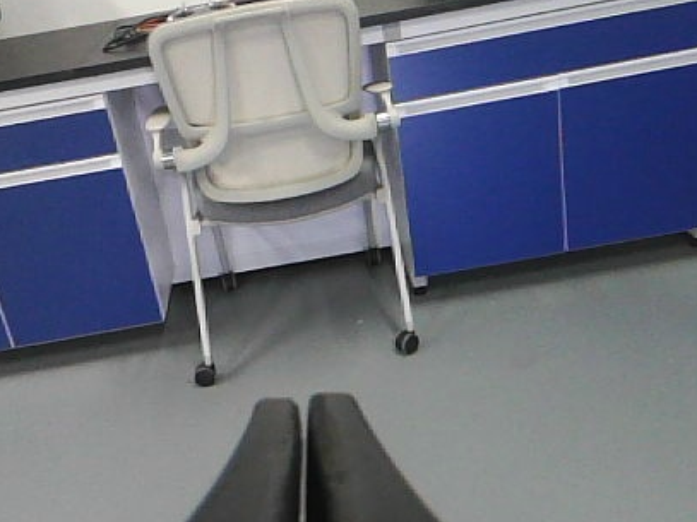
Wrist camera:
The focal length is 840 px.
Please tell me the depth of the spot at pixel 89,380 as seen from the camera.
From the viewpoint of this photo, the spot at pixel 89,380 is 2.04 meters away.
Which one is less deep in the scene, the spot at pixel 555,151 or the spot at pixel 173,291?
Depth-wise, of the spot at pixel 555,151 and the spot at pixel 173,291, the nearer is the spot at pixel 555,151.
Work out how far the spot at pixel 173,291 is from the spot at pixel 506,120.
In the real scene, the spot at pixel 173,291 and the spot at pixel 506,120 are separated by 1.06 meters, point to point.
